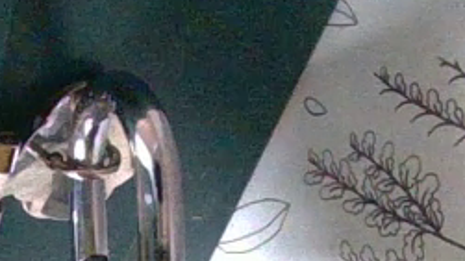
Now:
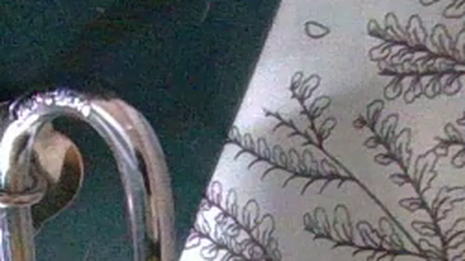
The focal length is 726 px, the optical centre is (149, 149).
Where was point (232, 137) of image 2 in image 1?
[394, 86]
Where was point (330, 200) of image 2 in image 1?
out of view
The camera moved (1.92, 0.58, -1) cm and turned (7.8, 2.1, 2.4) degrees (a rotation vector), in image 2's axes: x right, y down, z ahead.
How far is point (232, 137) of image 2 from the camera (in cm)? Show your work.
In image 1: (394, 86)
Lens distortion: small
With the camera's turn undone = (394, 86) rotated by (-7.8, -2.1, -2.4) degrees = (363, 176)
Disparity in x = 363 - 232 = 131 px
Pixels from centre = 363 - 149 = 214 px
Depth = (focal length · move right - pixels from centre · move ahead) / disparity = (726 · 1.92 - 214 · (-1)) / 131 = (1393.92 - (-214)) / 131 = 1607.92 / 131 = 12.3 cm
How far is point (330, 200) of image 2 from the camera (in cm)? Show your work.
In image 1: out of view, so can't triangulate
Depth by eye ≈ 10.7 cm
